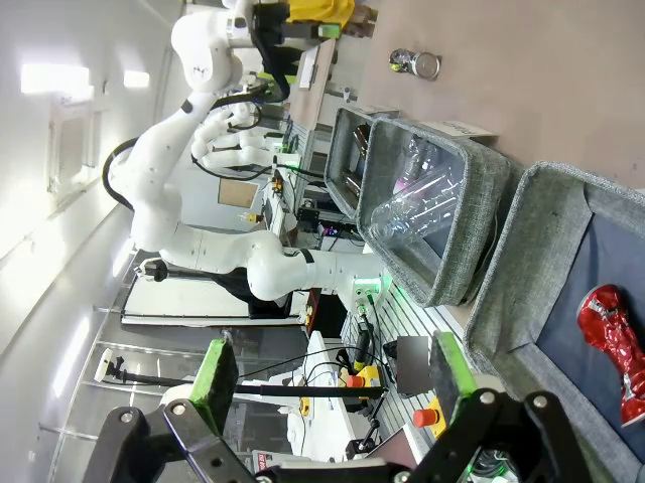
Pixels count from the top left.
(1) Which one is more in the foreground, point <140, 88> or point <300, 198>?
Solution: point <300, 198>
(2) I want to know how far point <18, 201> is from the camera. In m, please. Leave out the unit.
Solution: 1.77
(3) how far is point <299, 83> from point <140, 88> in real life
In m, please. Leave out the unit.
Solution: 2.41
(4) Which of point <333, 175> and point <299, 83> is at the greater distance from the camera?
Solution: point <299, 83>
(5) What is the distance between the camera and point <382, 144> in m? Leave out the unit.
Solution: 0.65
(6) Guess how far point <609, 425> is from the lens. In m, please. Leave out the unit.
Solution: 0.24
